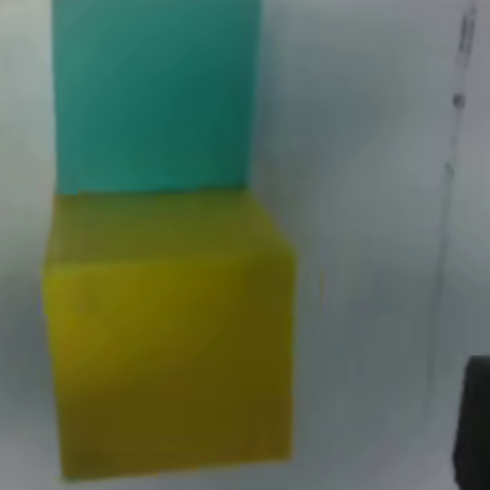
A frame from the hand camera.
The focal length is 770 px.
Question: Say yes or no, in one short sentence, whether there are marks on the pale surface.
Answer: Yes, there are dark marks on the pale surface.

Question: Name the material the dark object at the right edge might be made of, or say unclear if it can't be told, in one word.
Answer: Unclear

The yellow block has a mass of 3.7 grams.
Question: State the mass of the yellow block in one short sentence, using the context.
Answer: The yellow block has a mass of 3.7 grams.

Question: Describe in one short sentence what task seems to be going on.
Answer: The robot or gripper seems to be handling or arranging coloured blocks.

